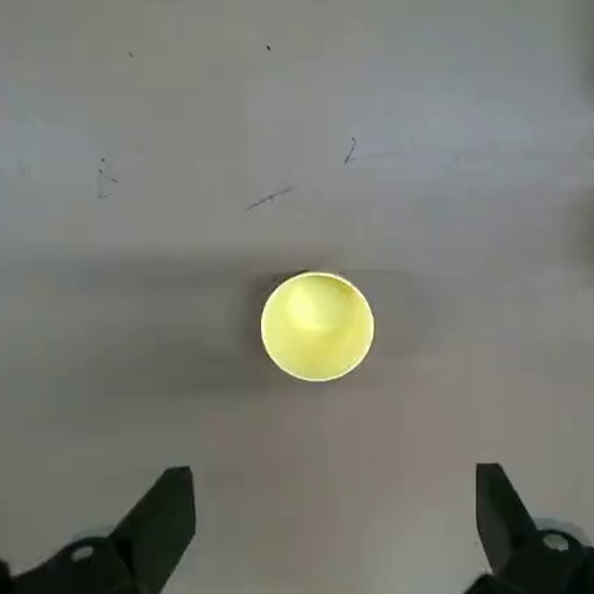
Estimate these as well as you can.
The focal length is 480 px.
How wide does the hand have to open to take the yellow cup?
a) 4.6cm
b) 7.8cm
b
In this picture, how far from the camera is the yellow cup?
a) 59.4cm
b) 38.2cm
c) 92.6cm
b
